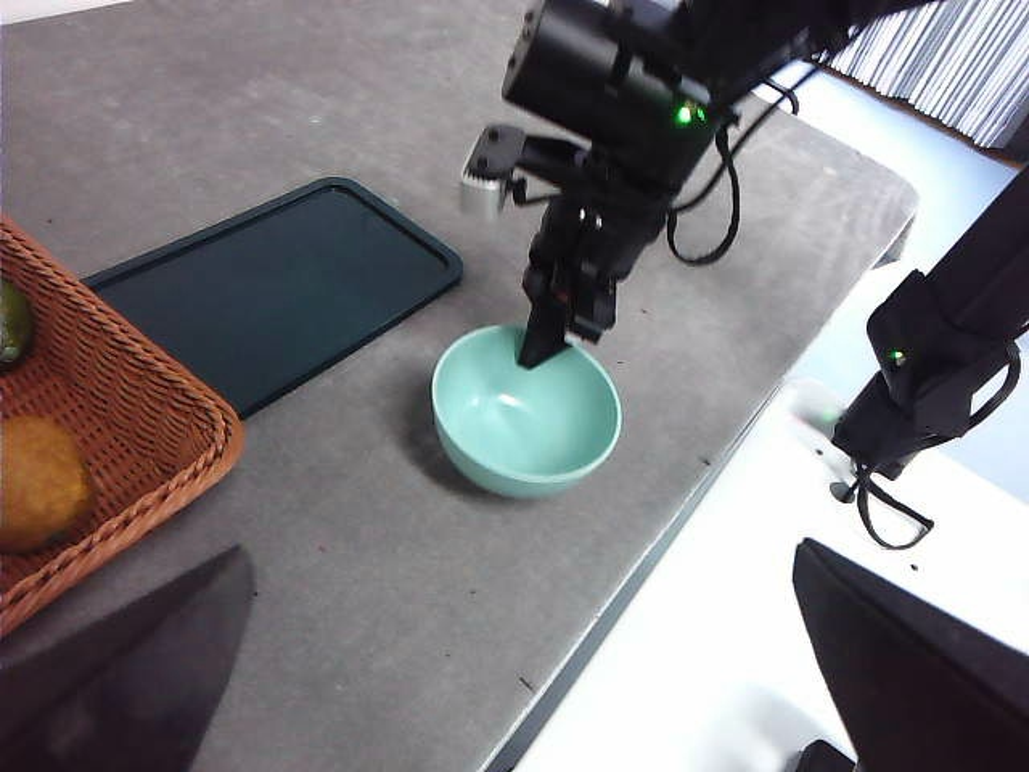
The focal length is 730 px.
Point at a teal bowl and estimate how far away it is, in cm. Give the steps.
Position in the image: (526, 407)
Opposite edges: (431, 381), (614, 448)
Size in pixels = √((614 − 431)² + (448 − 381)²) = 195 px
Physical size ≈ 12.1 cm
Distance = focal length × physical size ÷ size in pixels = 730 × 12.1 ÷ 195 = 45.3 cm
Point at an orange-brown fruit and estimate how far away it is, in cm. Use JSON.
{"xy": [36, 480], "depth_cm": 36.2}
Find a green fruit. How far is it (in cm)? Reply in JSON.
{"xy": [8, 322], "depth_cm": 42.2}
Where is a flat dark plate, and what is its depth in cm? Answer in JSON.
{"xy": [275, 282], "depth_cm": 55.8}
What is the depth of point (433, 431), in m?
0.503
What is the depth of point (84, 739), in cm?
8.3
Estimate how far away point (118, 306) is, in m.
0.509
